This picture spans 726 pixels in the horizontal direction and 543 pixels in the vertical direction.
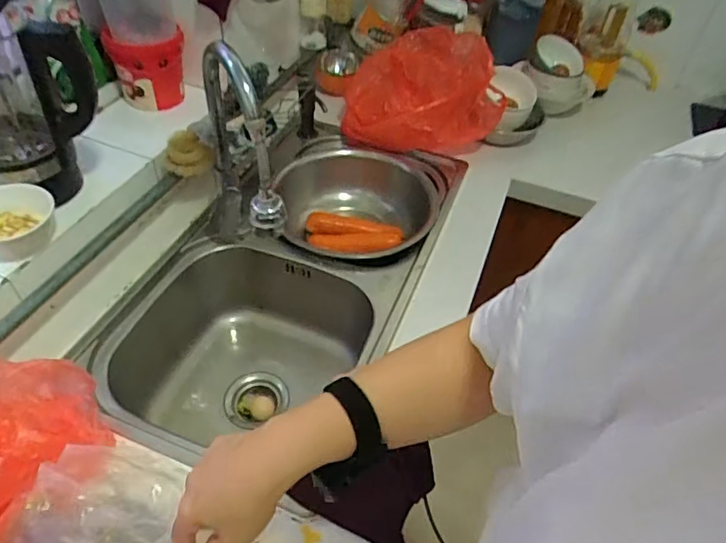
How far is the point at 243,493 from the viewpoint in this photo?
1.305 ft

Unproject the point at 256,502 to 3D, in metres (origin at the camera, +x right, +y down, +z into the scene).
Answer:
(-0.079, 0.170, 0.397)

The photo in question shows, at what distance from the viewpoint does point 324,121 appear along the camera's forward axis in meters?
1.094

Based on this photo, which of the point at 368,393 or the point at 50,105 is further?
the point at 50,105

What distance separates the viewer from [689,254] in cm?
25.7

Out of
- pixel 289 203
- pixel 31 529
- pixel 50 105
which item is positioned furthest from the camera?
pixel 289 203

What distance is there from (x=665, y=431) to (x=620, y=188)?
0.132 metres

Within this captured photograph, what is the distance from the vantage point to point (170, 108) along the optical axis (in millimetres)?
980

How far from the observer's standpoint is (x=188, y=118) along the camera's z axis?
1.021 m

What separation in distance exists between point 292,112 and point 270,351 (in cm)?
45.3

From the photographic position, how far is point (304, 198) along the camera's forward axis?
104.2 cm

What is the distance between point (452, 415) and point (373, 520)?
0.266 m

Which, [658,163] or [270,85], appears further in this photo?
[270,85]

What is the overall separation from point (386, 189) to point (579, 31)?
649 millimetres

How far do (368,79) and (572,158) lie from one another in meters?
0.538

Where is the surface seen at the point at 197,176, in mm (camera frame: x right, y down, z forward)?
(-266, -153, 855)

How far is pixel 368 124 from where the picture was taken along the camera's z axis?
1068mm

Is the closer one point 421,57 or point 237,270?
point 237,270

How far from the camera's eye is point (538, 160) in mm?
1205

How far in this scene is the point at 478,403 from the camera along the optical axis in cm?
43.9

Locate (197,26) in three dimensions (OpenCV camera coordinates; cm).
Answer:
(-31.8, -47.0, 101.7)

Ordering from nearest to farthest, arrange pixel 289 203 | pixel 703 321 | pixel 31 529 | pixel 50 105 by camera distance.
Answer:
pixel 703 321 < pixel 31 529 < pixel 50 105 < pixel 289 203

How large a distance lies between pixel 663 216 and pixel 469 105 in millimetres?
871
